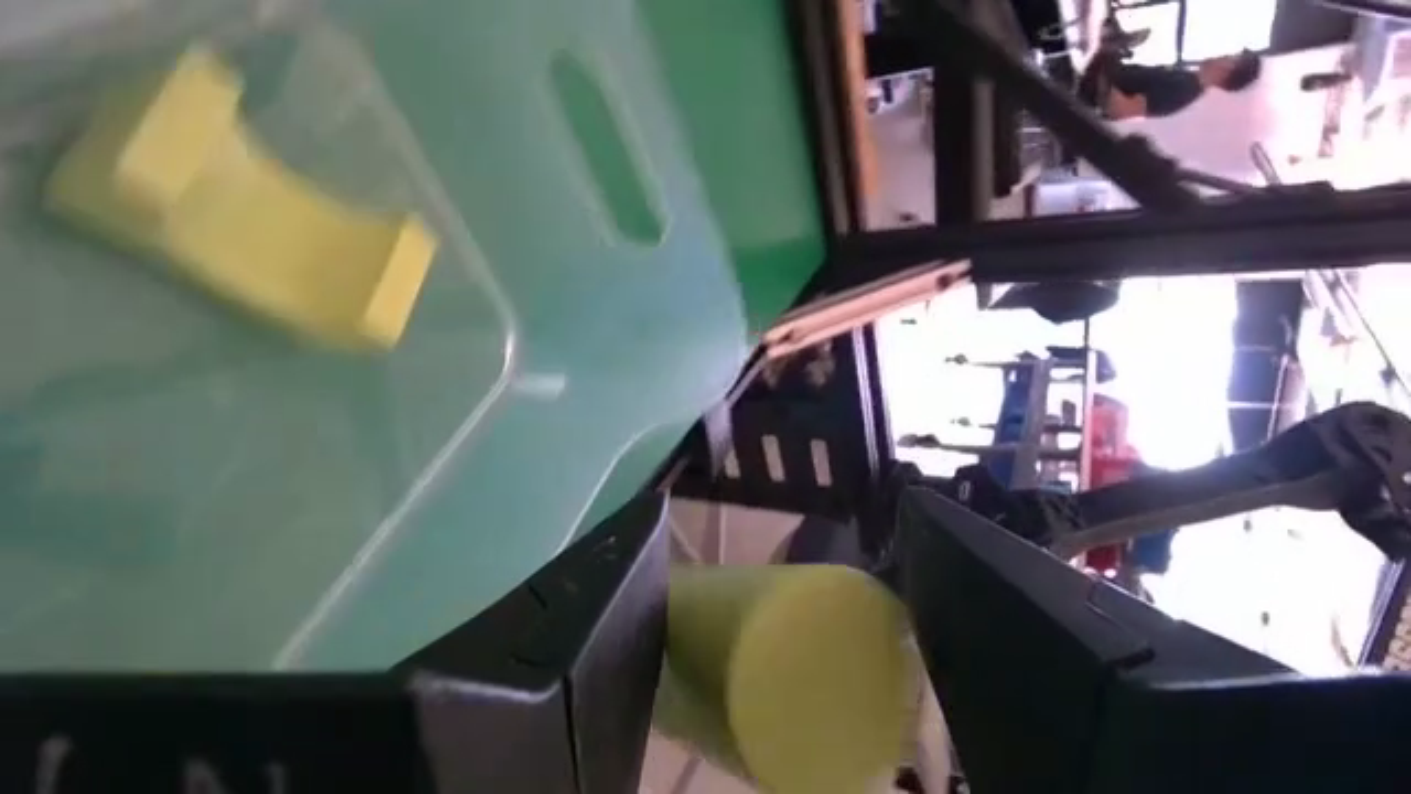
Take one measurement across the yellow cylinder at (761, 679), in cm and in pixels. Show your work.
Real size ≈ 3.2 cm
Edge pixels: (662, 679), (929, 679)
Apparent size = 929 - 662 = 267 px
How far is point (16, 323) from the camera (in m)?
0.13
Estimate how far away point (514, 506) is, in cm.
24.7
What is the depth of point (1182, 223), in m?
0.40
